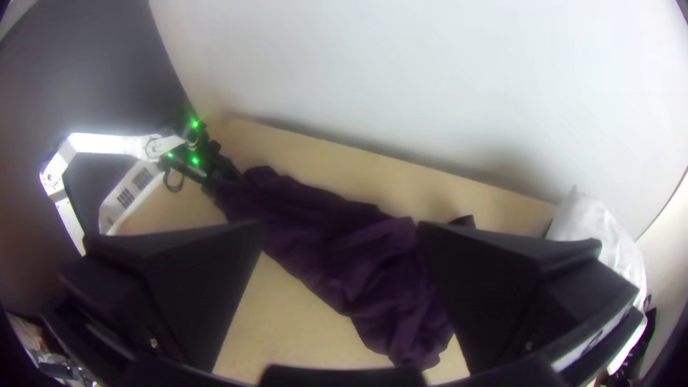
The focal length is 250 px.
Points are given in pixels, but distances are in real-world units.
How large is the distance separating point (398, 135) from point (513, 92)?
0.338 m

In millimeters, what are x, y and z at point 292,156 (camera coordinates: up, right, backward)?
(20, -136, -636)

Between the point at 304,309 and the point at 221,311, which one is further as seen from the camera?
the point at 304,309

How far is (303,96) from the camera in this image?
0.769 m

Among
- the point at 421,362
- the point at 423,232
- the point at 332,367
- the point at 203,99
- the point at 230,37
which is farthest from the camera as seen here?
the point at 203,99

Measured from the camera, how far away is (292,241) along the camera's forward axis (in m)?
0.415

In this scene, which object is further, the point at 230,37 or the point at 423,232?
the point at 230,37

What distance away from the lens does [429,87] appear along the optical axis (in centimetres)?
51.7

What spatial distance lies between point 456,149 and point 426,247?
0.557 metres

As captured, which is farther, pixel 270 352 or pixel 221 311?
pixel 270 352

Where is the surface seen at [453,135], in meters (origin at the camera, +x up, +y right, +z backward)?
(0.072, 0.269, -0.566)

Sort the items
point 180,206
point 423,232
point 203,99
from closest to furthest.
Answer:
point 423,232 < point 180,206 < point 203,99

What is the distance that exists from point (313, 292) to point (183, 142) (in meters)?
0.384

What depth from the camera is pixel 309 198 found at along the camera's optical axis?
1.624ft

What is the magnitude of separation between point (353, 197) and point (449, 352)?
1.136 ft

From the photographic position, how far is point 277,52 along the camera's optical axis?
2.273ft

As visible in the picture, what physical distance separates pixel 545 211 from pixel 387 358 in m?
0.400

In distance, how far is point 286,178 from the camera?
549 mm

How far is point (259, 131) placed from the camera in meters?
0.767

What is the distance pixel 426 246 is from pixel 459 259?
0.088 feet

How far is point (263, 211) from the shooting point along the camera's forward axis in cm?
46.8

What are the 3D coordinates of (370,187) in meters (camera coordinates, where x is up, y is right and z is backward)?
(-0.048, 0.053, -0.511)

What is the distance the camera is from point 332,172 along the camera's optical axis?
0.566 meters
